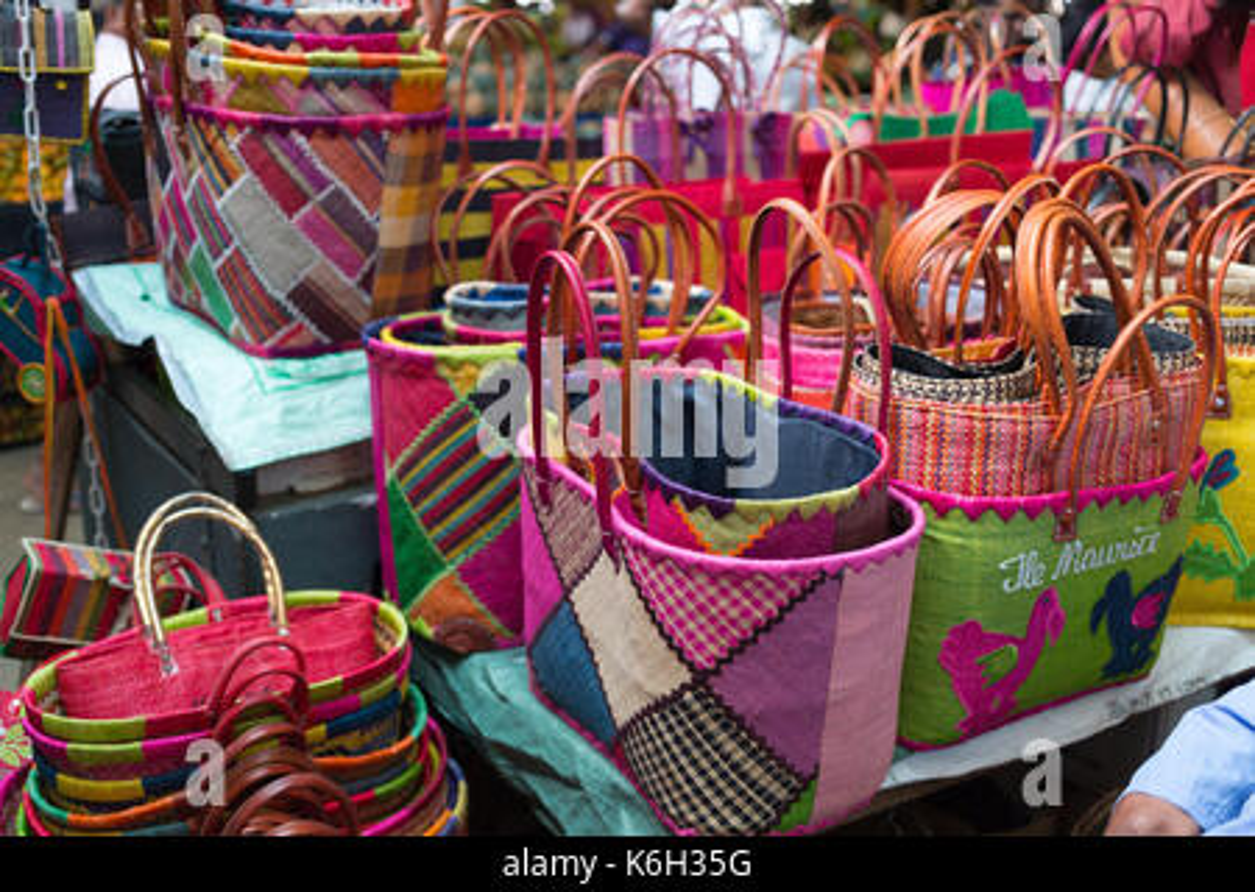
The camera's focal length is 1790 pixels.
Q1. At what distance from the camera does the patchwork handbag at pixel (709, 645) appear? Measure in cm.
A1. About 139 cm from the camera.

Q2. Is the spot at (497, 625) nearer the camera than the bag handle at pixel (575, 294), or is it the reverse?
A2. The nearer one is the bag handle at pixel (575, 294).

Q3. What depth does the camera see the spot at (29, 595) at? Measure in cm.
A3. The camera is 167 cm from the spot at (29, 595).

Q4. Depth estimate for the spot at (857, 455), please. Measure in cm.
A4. 147 cm, roughly.

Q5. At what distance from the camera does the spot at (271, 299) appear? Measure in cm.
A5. I'd say 190 cm.

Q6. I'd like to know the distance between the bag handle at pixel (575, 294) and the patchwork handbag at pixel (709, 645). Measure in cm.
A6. About 30 cm, straight-line.

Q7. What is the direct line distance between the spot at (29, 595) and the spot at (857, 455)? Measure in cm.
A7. Approximately 78 cm.

